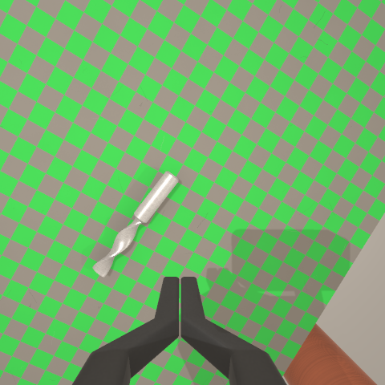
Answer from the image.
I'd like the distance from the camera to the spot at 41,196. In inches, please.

7.0 inches

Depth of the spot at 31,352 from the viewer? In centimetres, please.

18.8 centimetres

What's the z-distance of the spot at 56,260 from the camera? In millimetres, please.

184 millimetres

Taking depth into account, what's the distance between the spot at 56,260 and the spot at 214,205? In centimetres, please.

13.3 centimetres

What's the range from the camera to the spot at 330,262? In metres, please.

0.217 metres

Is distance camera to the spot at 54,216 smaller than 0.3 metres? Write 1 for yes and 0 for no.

1

